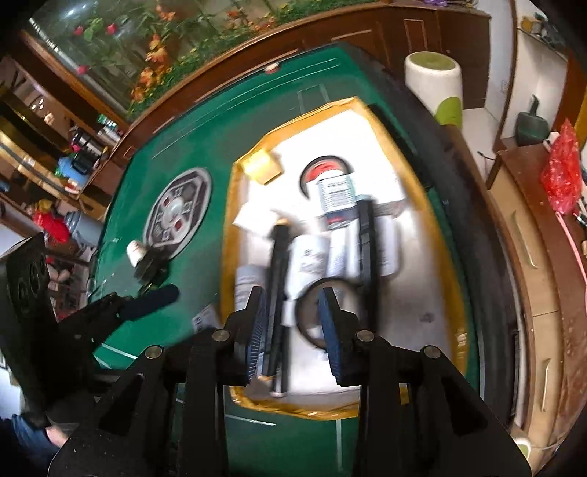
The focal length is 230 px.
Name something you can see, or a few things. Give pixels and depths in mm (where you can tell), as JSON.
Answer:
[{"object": "black ring", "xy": [306, 323]}, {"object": "red-cored tape roll", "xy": [324, 169], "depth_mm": 236}, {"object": "yellow-rimmed tray", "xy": [229, 235], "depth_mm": 244}, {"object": "white stool", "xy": [434, 84], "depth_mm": 649}, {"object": "yellow block", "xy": [262, 167], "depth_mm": 262}, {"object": "small white bottle", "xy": [134, 251], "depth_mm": 331}]

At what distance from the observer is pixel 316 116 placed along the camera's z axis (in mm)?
240

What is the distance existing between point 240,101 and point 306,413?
1.849 feet

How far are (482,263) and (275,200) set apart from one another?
23.8cm

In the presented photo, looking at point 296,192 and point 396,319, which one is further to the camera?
point 296,192

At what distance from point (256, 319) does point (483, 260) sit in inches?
7.76

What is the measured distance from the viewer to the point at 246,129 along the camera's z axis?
0.378 metres

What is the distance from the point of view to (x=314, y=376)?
17.5cm

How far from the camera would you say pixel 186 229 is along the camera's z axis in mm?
333

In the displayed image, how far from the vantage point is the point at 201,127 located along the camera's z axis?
472 mm

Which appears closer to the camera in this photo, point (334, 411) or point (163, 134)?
point (334, 411)

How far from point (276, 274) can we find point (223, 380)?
0.437 ft

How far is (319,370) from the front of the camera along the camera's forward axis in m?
0.176

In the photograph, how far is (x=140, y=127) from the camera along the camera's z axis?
1.155 metres

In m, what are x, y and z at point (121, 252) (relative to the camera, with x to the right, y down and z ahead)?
(-0.396, 0.029, 0.423)

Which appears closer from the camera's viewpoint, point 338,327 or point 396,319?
point 338,327

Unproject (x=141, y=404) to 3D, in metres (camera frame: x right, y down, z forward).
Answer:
(-0.043, 0.047, 0.041)

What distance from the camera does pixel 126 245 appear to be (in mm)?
424
